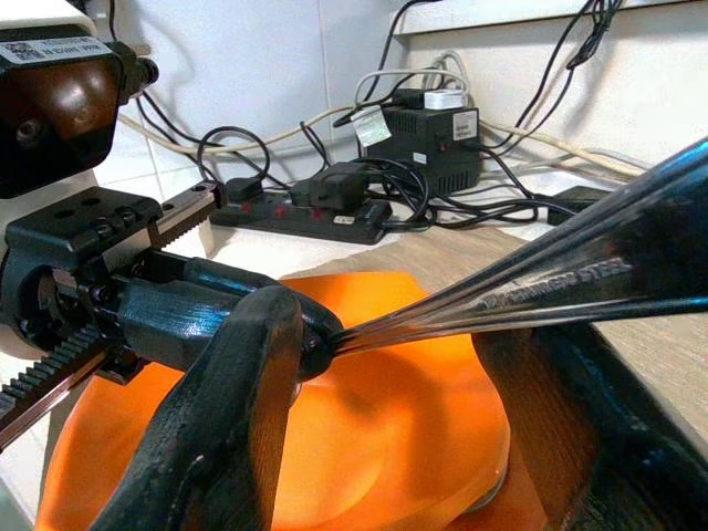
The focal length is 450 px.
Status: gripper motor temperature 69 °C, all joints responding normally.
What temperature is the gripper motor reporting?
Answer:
The gripper motor is reporting 69 °C.
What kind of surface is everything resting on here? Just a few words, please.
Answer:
A light wood-look tabletop
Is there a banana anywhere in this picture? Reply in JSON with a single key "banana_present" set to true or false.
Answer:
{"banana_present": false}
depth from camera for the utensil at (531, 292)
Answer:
I'd estimate 2.7 inches.
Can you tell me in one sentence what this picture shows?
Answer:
A close-up view from a robot gripper shows a shiny metal utensil above orange dishware, with another robotic gripper, a power strip and tangled black cables behind.
